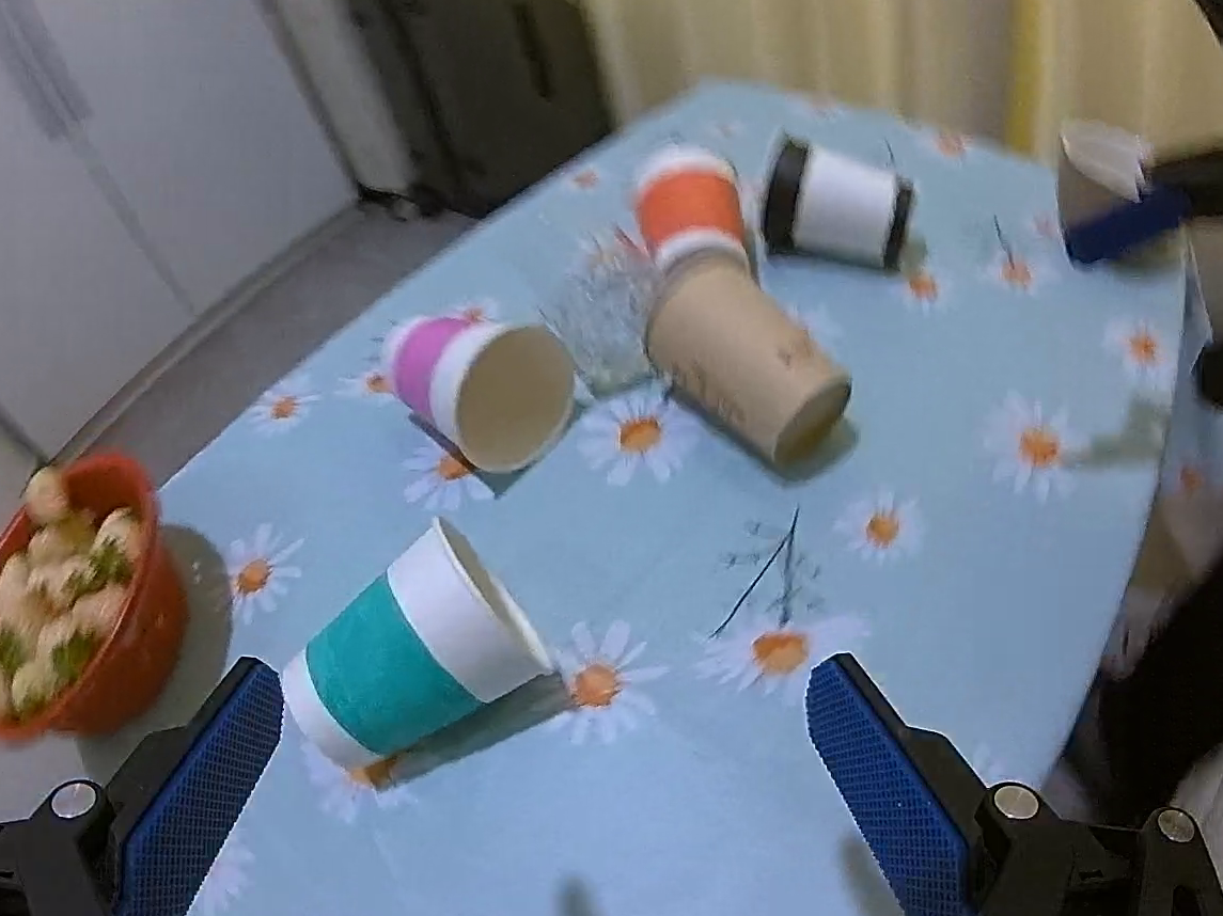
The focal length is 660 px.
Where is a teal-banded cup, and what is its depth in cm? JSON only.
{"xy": [436, 641], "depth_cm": 22.1}
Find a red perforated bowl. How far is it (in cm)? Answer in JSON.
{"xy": [127, 674], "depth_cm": 27.3}
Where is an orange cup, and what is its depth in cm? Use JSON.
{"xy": [685, 187], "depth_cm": 36.0}
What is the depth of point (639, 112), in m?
1.246
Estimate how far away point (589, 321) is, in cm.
33.1
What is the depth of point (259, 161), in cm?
129.5
